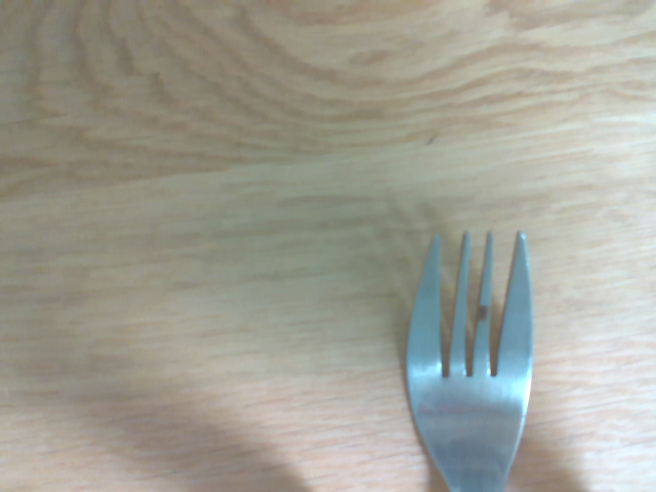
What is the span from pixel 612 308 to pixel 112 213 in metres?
0.122

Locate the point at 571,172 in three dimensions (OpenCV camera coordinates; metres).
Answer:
(0.058, -0.016, 0.149)

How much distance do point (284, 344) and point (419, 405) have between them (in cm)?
3.5

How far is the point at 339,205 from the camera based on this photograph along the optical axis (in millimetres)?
150

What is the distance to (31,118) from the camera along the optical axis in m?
0.152

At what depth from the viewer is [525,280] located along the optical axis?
0.483 feet

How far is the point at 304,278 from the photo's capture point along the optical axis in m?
0.151

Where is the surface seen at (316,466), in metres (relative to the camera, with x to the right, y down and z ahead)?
(-0.003, 0.055, 0.152)

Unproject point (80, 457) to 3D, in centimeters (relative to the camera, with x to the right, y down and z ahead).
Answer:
(-6.0, 5.3, 15.2)

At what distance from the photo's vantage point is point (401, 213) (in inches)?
5.91

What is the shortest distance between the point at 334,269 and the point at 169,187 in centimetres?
4.5

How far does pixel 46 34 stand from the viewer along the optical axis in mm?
151

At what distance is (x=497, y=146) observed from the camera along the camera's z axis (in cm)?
15.0

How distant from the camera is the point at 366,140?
150 mm

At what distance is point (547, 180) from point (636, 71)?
0.108 ft

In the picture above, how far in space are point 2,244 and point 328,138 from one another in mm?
83

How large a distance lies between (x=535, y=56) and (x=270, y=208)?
0.239 feet

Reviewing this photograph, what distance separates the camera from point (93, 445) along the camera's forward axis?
0.152m
